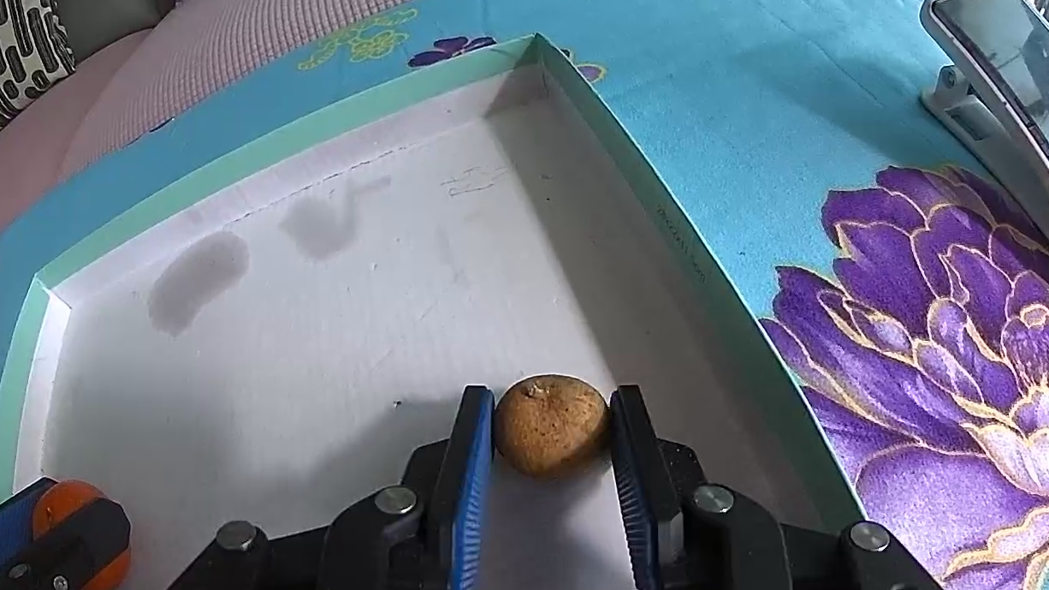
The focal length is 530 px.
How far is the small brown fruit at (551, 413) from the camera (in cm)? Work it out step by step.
Physical span ~ 2.3 cm
Endpoints: (551, 374), (551, 477)
Span in the image = 477 - 374 = 103 px
Distance from the camera = focal length * physical span / span in the image = 530 * 2.3 / 103 = 11.8 cm
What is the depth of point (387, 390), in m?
0.146
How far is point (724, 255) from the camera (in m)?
0.154
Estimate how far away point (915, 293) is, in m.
0.132
